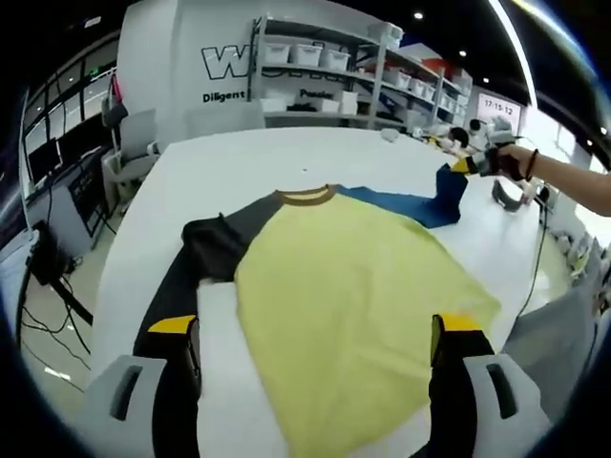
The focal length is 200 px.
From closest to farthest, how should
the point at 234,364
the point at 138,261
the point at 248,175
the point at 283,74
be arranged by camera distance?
the point at 234,364 → the point at 138,261 → the point at 248,175 → the point at 283,74

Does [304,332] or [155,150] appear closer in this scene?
[304,332]

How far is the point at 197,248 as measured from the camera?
261 mm

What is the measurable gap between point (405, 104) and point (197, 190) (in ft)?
13.525

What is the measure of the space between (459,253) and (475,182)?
27.19 inches

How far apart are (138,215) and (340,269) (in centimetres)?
43.8

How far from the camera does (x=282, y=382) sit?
0.515ft

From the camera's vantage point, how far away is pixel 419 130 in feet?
4.084

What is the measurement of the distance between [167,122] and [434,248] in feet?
8.773

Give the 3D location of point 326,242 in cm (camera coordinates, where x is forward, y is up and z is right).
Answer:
(31.5, -2.2, 2.5)

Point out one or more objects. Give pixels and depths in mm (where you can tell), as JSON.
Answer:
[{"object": "white table", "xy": [239, 153], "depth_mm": 629}, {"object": "white wall", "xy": [173, 67]}]

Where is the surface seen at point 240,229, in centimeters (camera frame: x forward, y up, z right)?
(32.0, -0.1, -11.5)

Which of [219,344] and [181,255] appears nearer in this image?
[219,344]

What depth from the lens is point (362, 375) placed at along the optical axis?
165 mm

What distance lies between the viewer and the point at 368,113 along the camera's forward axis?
93.11 inches

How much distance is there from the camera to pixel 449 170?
1.218ft

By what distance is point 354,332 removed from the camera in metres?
0.205

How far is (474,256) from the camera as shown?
12.58 inches
